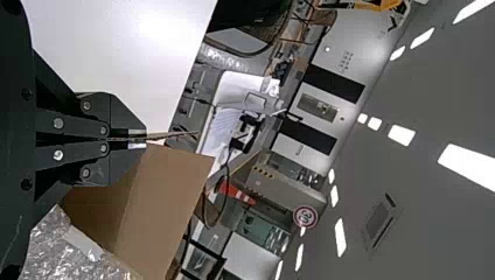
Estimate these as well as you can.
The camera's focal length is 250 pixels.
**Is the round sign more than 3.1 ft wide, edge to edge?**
no

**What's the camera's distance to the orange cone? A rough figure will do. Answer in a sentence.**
The estimated depth of the orange cone from the camera is 16 ft.

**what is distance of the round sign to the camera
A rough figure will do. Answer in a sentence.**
The round sign lies at roughly 16 ft from the camera.

